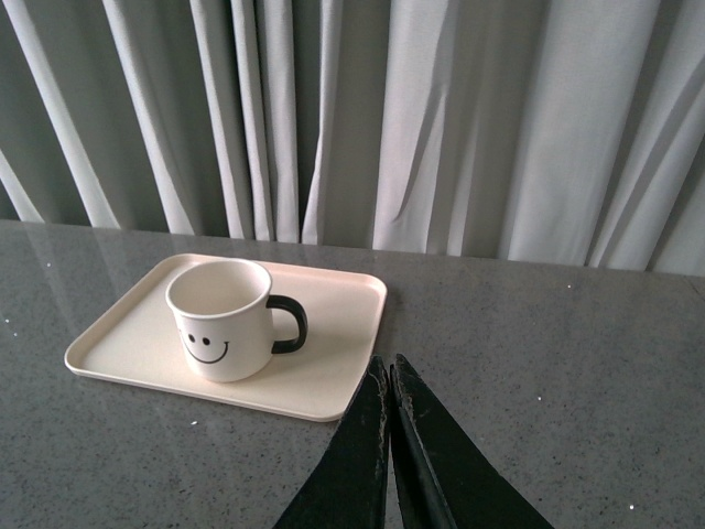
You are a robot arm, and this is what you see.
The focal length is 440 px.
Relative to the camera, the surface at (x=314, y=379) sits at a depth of 16.5 inches.
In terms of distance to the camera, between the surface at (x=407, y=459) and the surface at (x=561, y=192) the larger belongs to the surface at (x=561, y=192).
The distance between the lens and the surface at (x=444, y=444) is 2.8 inches.
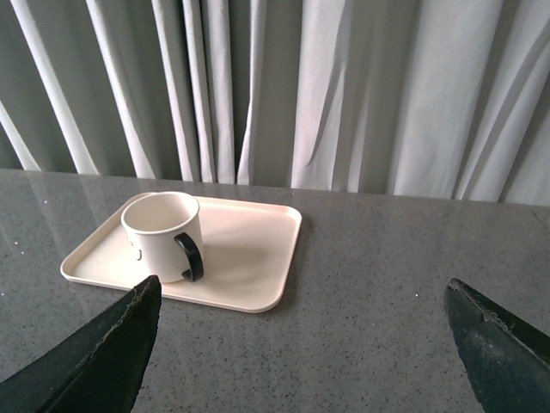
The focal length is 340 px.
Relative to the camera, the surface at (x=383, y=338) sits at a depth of 14.4 inches.
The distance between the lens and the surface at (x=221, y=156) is 25.2 inches.
